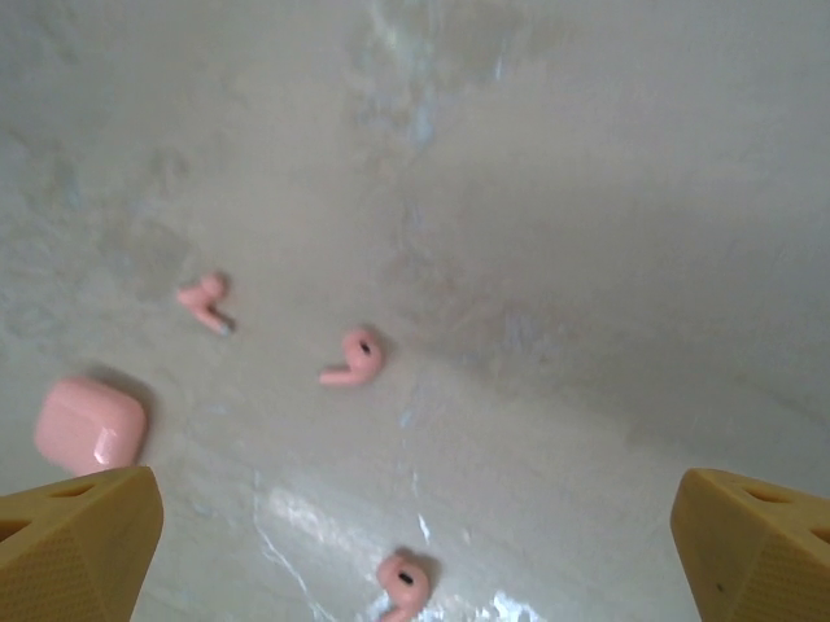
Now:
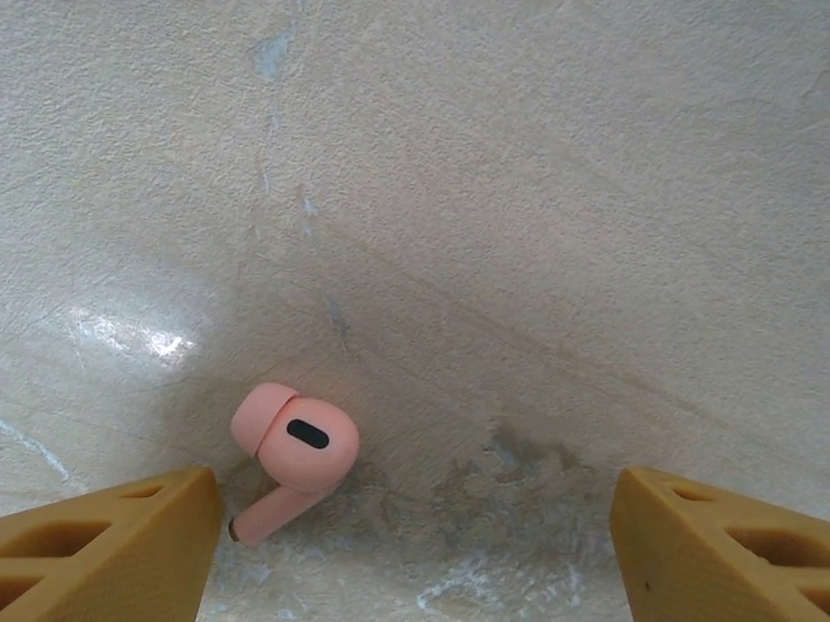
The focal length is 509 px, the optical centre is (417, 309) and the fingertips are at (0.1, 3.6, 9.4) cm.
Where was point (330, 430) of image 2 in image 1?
[414, 577]
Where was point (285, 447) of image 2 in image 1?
[397, 586]
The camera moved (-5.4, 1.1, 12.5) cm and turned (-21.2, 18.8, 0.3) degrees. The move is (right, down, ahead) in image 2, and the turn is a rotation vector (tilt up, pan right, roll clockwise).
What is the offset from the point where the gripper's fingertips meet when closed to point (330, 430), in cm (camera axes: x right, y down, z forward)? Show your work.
Same point in image 1: (414, 577)
Lens distortion: small
Corrected for the turn = (414, 577) rotated by (21.2, -18.8, -0.3) degrees = (250, 375)
Shift in x = 250 - 330 = -80 px
Pixels from centre = 250 - 417 = -167 px
Depth = (focal length · move right - pixels from centre · move ahead) / shift = (509 · (-5.4) - (-167) · 12.5) / (-80) = (-2748.6 - (-2087.5)) / (-80) = -661.1 / (-80) = 8.3 cm
Right of the camera = (x - centre x) · depth / focal length = (330 - 417) · 8.3 / 509 = -1.4 cm
Down from the camera = (y - centre y) · depth / focal length = (430 - 309) · 8.3 / 509 = 2.0 cm
Offset = (right, down, depth) - fingertips = (-1.4, 2.0, 8.3) - (0.1, 3.6, 9.4) = (-1.5, -1.6, -1.1) cm
If I closed now, would that point be between the fingertips? no
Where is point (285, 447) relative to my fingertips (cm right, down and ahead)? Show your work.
Same point in image 1: (397, 586)
Lens distortion: too large to triangulate
Estimated depth ≈ 8.4 cm
Right of the camera = (x - centre x) · depth / focal length = (285 - 417) · 8.4 / 509 = -2.2 cm
Down from the camera = (y - centre y) · depth / focal length = (447 - 309) · 8.4 / 509 = 2.3 cm
Offset = (right, down, depth) - fingertips = (-2.2, 2.3, 8.4) - (0.1, 3.6, 9.4) = (-2.3, -1.3, -1.0) cm
If I closed now, would that point be between the fingertips? maybe
